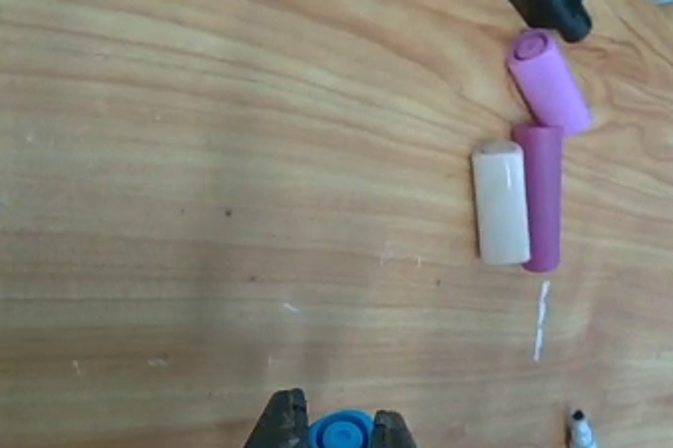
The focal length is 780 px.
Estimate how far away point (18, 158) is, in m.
0.115
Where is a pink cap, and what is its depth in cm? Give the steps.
Location: (538, 66)
Endpoints: (522, 32), (573, 134)
Size in the image = √((573 - 522)² + (134 - 32)²) = 114 px
True size ≈ 3.0 cm
Depth = focal length · true size / size in the image = 780 · 3.0 / 114 = 20.5 cm
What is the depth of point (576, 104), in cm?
20.1
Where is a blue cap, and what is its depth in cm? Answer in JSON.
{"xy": [339, 435], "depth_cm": 12.9}
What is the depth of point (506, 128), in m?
0.203
